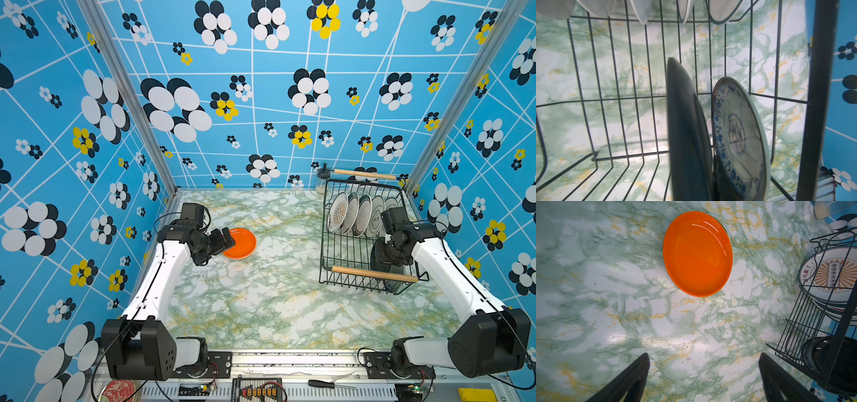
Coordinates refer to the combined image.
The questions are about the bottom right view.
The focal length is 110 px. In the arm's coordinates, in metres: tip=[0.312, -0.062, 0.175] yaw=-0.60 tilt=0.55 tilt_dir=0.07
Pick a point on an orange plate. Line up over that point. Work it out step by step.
Orange plate: pixel (697, 253)
Where the gripper would land: (668, 311)
Error right in the picture ≈ 0.064 m
Error up in the picture ≈ 0.115 m
Picture right, in the arm's axes = (cos(yaw), sin(yaw)) = (cos(-0.60), sin(-0.60)) = (0.825, -0.565)
Picture up, in the arm's axes = (-sin(yaw), cos(yaw)) = (0.565, 0.825)
Move = error right * picture right + error up * picture up = 0.064 * (0.825, -0.565) + 0.115 * (0.565, 0.825) = (0.118, 0.059) m
New position = tip + move = (0.312, -0.062) + (0.118, 0.059) = (0.430, -0.003) m
Length of the move = sqrt(0.118^2 + 0.059^2) = 0.132 m
Lined up to begin with (within 0.02 m)? 0.132 >= 0.02, so no
